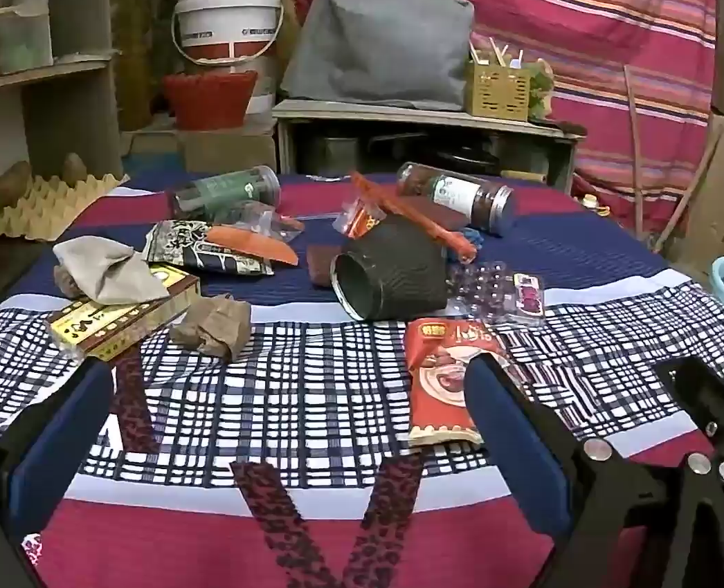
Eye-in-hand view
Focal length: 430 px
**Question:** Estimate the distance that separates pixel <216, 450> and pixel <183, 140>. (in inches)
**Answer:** It comes to 30.2 in.

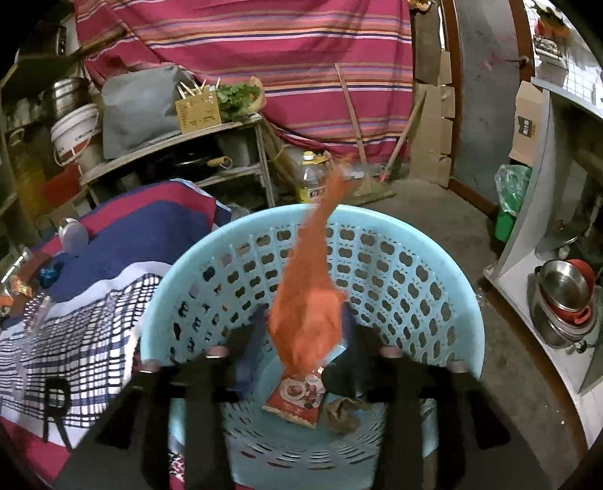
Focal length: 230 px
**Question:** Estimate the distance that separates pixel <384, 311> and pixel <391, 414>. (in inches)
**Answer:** It comes to 9.0 in.

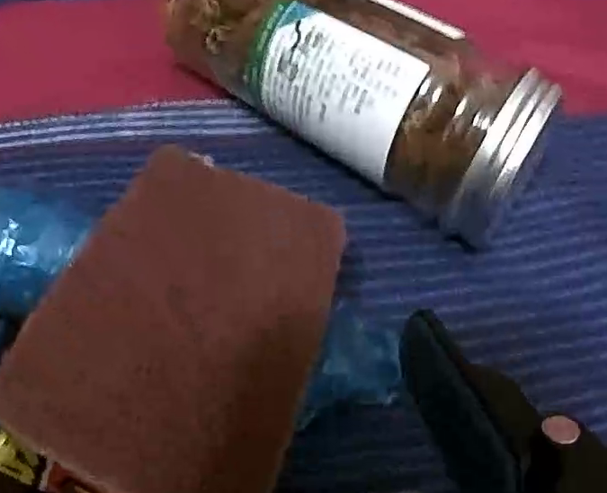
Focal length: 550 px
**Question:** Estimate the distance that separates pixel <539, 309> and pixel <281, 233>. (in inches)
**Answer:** It comes to 3.6 in.

